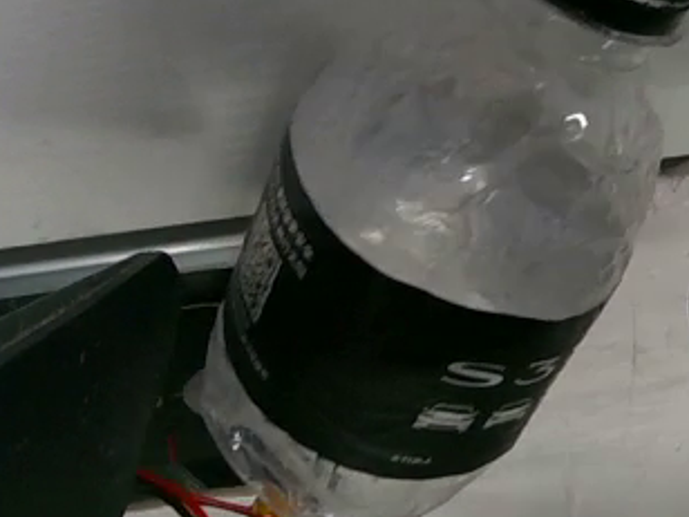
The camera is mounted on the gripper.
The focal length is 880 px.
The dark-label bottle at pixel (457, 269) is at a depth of 0.121 m.
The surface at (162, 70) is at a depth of 0.153 m.
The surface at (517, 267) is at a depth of 0.123 m.
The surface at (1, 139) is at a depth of 0.165 m.
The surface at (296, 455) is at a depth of 0.152 m.
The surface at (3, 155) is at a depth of 0.168 m.
